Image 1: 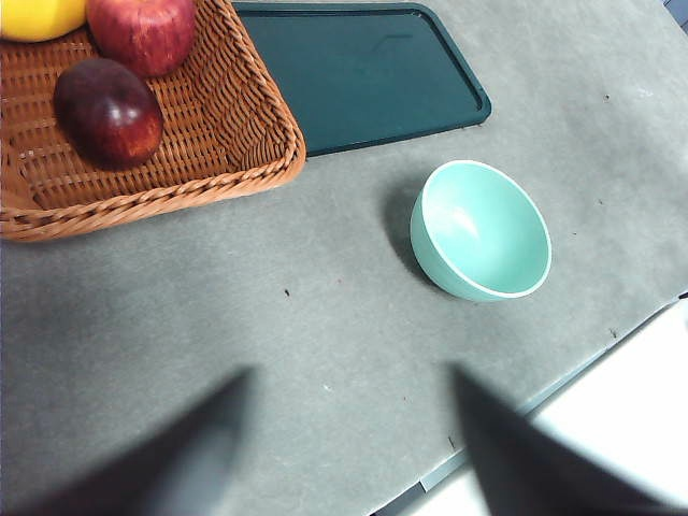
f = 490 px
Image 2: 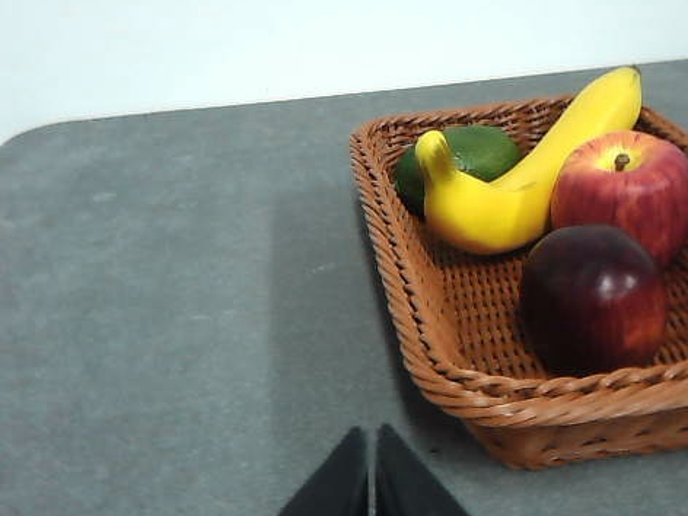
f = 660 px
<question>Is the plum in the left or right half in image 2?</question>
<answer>right</answer>
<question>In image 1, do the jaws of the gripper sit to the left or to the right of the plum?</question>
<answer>right</answer>
